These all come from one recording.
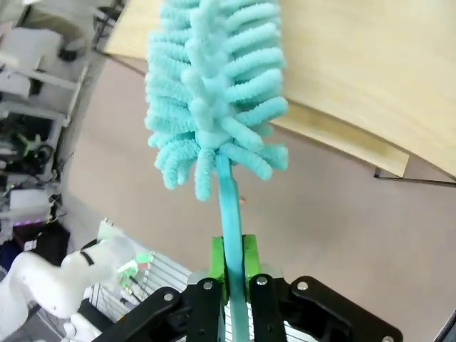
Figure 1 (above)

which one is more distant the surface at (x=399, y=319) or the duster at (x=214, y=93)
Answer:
The surface at (x=399, y=319)
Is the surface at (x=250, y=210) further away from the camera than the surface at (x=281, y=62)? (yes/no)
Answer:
Yes
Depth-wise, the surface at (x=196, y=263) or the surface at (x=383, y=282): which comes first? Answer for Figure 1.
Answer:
The surface at (x=383, y=282)
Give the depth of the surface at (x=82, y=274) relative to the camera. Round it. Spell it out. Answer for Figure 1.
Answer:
Sixty-one centimetres
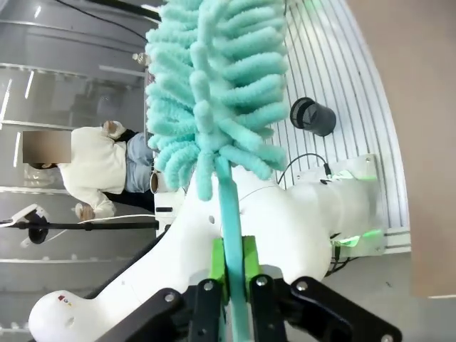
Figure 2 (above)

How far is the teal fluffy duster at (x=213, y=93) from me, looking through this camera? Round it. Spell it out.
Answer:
Eleven centimetres
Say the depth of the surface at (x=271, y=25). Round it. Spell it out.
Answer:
Eleven centimetres
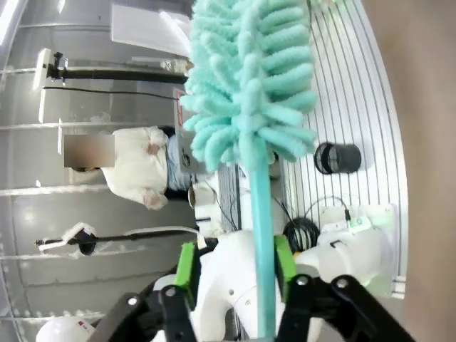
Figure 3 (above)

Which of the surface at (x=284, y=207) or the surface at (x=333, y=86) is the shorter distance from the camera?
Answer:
The surface at (x=333, y=86)
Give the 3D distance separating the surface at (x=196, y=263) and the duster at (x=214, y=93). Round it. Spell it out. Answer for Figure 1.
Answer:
Fifty-two centimetres
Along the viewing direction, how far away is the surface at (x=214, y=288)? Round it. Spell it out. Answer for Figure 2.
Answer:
Ten centimetres
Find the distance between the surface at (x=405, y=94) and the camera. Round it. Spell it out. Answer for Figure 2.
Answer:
Thirty-five centimetres
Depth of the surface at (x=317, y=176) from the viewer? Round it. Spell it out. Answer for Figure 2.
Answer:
Sixty-six centimetres
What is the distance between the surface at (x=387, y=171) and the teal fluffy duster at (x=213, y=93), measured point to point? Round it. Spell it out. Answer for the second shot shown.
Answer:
Fifty-three centimetres
